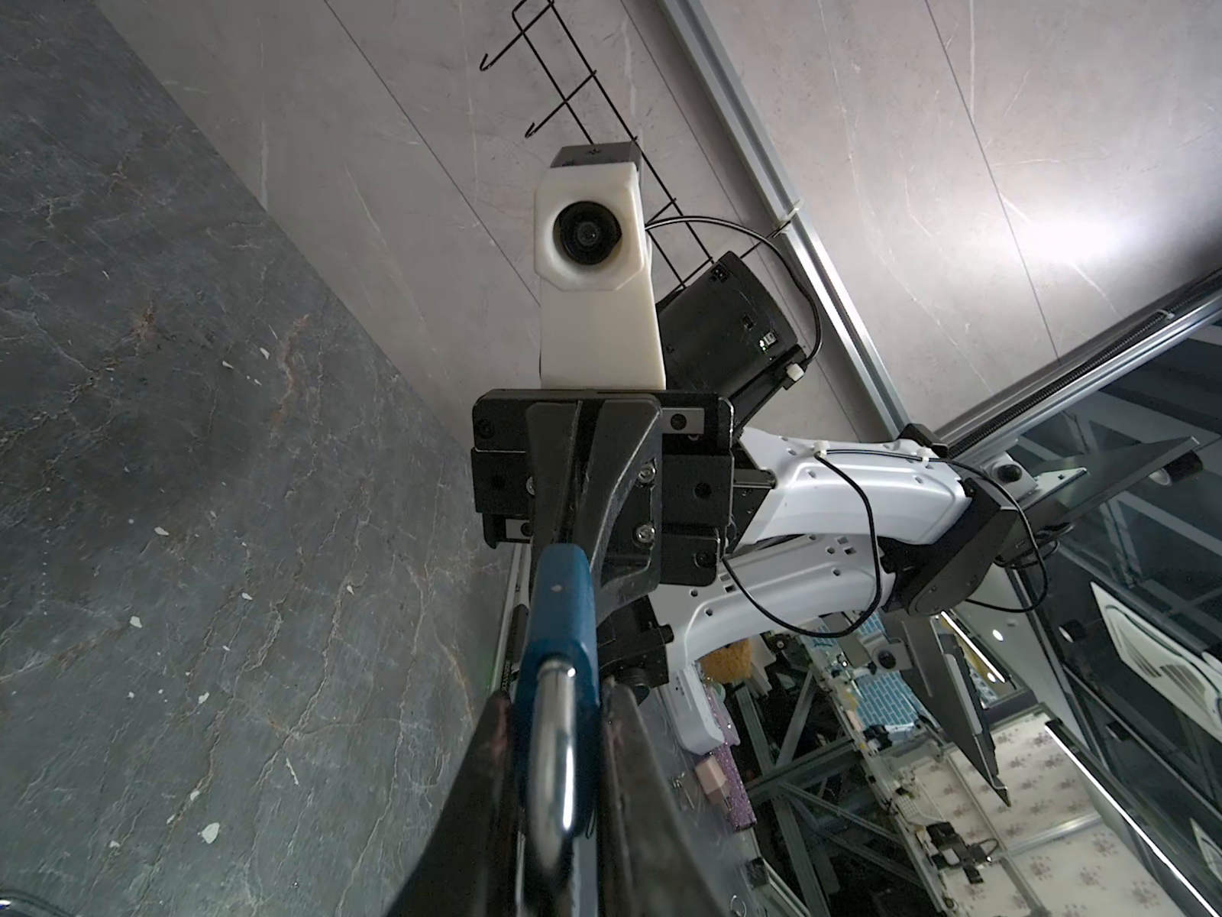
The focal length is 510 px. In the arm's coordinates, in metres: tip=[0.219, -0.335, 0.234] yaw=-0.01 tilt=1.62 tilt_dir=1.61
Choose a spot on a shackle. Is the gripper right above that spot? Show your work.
Shackle: at (556, 762)
Spot straight below the gripper: below the image
Offset right in the image ~ -0.015 m
Offset up in the image ~ -0.020 m (measured parallel to the ground, though from here the point appears above the landing spot)
Image right, in the arm's axes = (cos(yaw), sin(yaw)) = (cos(-0.01), sin(-0.01)) = (1.000, -0.010)
Image up, in the arm's axes = (-sin(yaw), cos(yaw)) = (0.010, 1.000)
Move = offset right * image right + offset up * image up = -0.015 * (1.000, -0.010) + (-0.020) * (0.010, 1.000) = (-0.015, -0.020) m
New position = tip + move = (0.219, -0.335) + (-0.015, -0.020) = (0.204, -0.355) m
Length of the move = sqrt((-0.015)**2 + (-0.020)**2) = 0.025 m
Lined up (within 0.02 m)? 0.025 >= 0.02, so no
